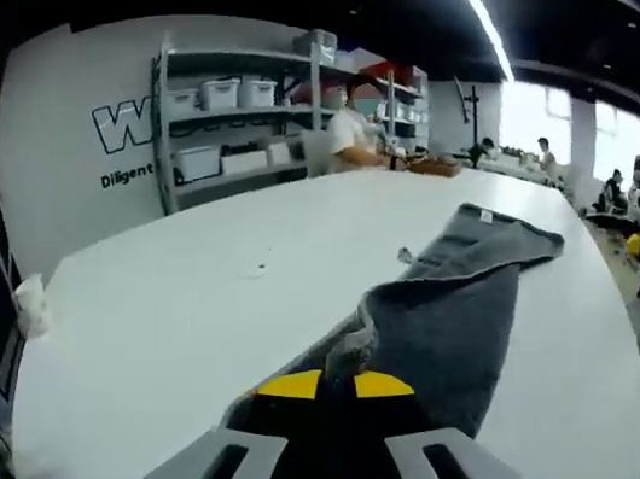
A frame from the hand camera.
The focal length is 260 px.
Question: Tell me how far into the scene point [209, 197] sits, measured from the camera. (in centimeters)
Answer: That's 241.2 centimeters.

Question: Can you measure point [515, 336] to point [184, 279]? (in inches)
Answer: My estimate is 18.5 inches.

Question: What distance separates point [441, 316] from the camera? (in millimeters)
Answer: Around 246 millimeters.

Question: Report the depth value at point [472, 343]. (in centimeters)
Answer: Roughly 20.3 centimeters from the viewpoint.

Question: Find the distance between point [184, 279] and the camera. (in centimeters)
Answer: Looks like 37.4 centimeters.

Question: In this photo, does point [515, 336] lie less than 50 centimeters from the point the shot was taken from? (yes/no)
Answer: yes

